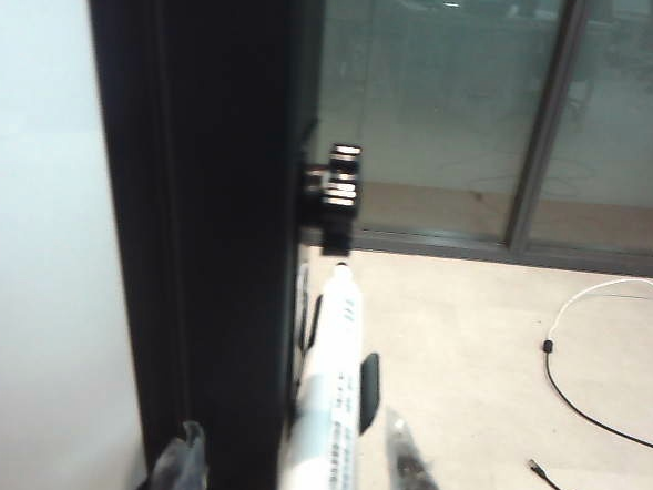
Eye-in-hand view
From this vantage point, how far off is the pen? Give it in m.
approx. 0.12 m
